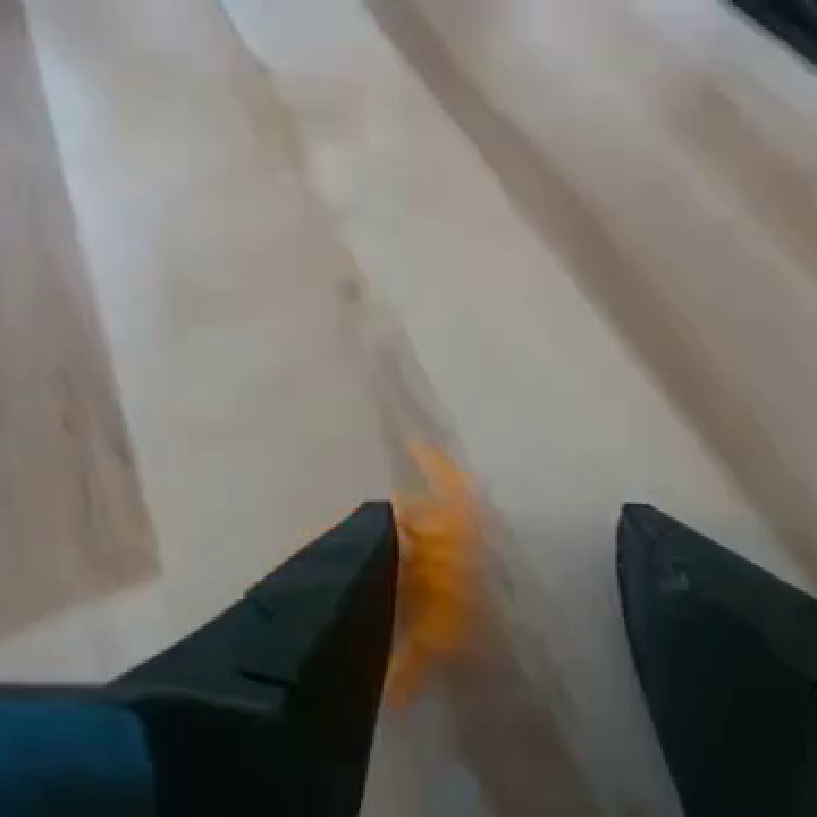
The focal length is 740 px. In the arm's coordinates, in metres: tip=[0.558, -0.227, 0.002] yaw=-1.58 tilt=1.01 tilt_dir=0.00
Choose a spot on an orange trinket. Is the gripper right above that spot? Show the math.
Orange trinket: pixel (432, 566)
Spot straight below the gripper: (514, 555)
Gap right in the image ~ -0.013 m
Gap up in the image ~ -0.002 m
Image right, in the arm's axes = (cos(yaw), sin(yaw)) = (cos(-1.58), sin(-1.58)) = (-0.009, -1.000)
Image up, in the arm's axes = (-sin(yaw), cos(yaw)) = (1.000, -0.009)
Move = gap right * image right + gap up * image up = -0.013 * (-0.009, -1.000) + (-0.002) * (1.000, -0.009) = (-0.002, 0.013) m
Target = tip + move = (0.558, -0.227) + (-0.002, 0.013) = (0.556, -0.214) m
Length of the move = sqrt((-0.002)**2 + 0.013**2) = 0.013 m
Lined up (within 0.02 m)? 0.013 < 0.02, so yes
